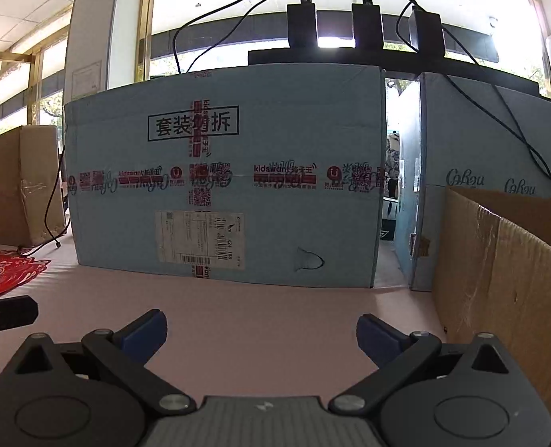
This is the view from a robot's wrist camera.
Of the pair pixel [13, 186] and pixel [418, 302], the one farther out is pixel [13, 186].
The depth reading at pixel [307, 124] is 13 inches.
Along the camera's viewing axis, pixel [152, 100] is 14 inches out.
